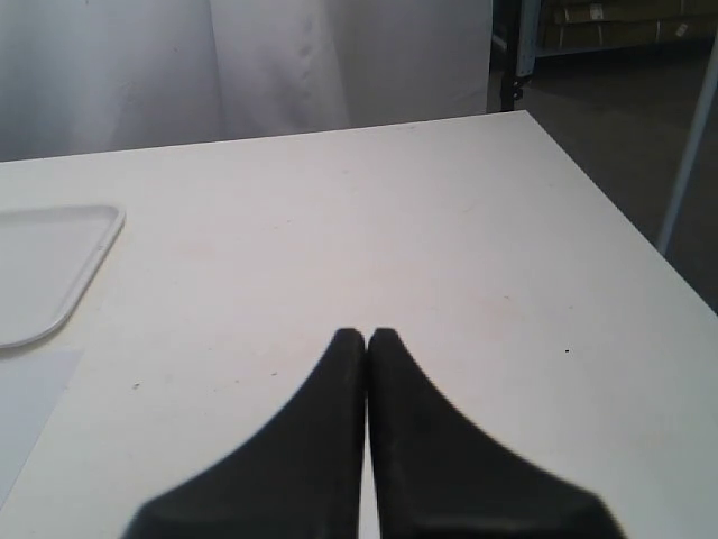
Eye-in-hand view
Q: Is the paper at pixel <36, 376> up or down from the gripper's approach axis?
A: Down
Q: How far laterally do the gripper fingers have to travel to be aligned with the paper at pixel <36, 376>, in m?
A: Left: 0.210 m
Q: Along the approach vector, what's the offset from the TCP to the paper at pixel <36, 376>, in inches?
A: 8.5 in
